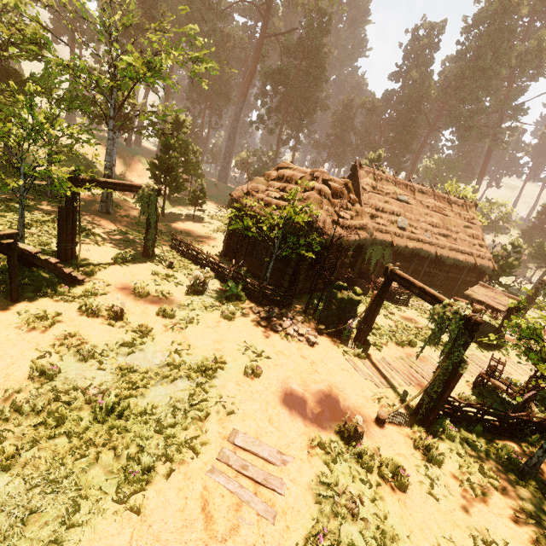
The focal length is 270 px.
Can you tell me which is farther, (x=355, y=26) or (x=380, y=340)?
(x=355, y=26)

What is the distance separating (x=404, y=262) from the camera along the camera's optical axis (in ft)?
66.3

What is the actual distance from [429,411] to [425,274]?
15390 millimetres

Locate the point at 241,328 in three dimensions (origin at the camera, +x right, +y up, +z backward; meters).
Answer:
(-1.19, -2.05, -10.15)

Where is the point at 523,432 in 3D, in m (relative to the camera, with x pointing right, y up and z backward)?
(7.75, -4.95, -8.45)

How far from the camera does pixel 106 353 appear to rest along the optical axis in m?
7.09

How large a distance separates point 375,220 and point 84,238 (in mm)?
17403

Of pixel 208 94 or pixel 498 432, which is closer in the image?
pixel 498 432

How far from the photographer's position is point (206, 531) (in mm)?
4312

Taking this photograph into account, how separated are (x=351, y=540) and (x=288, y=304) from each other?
878cm

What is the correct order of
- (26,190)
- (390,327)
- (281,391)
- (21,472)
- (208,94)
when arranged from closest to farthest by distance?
(21,472) < (281,391) < (26,190) < (390,327) < (208,94)

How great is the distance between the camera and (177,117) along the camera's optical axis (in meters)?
27.3

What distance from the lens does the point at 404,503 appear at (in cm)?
569

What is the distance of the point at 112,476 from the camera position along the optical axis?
15.1ft

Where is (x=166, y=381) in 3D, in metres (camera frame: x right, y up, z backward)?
(-2.67, -2.74, -6.87)

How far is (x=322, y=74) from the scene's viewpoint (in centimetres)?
4391

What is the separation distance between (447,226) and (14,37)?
29955 mm

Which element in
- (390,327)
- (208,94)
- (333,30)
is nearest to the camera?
(390,327)

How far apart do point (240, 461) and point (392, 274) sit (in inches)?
304

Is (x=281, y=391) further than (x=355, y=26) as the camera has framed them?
No

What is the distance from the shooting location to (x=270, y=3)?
3912cm

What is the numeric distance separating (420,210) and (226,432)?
21.0 meters

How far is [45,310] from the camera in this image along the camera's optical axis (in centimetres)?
788
